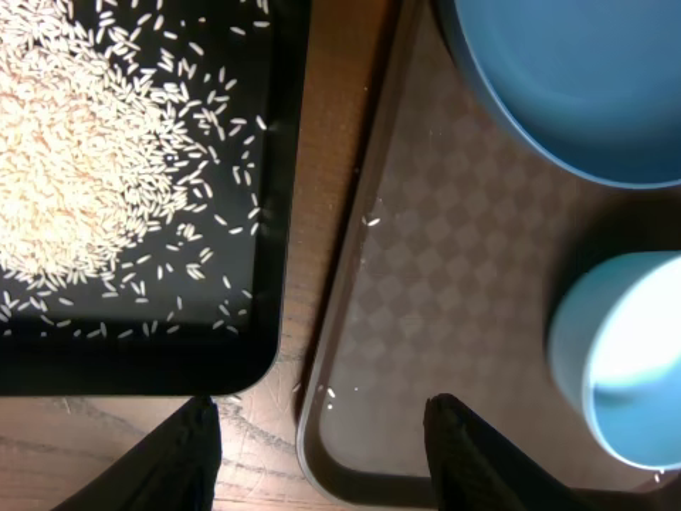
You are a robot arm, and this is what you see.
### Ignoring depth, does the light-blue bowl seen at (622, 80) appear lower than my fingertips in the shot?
No.

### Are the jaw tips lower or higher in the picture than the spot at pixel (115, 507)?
Higher.

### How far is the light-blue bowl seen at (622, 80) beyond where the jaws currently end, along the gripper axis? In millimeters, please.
190 mm.

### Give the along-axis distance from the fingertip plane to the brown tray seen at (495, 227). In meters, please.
0.16 m.

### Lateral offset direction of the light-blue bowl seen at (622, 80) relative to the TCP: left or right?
Right.

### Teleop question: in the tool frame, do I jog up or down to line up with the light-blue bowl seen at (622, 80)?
Up.

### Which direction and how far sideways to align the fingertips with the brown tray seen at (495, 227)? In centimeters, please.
10 cm to the right.

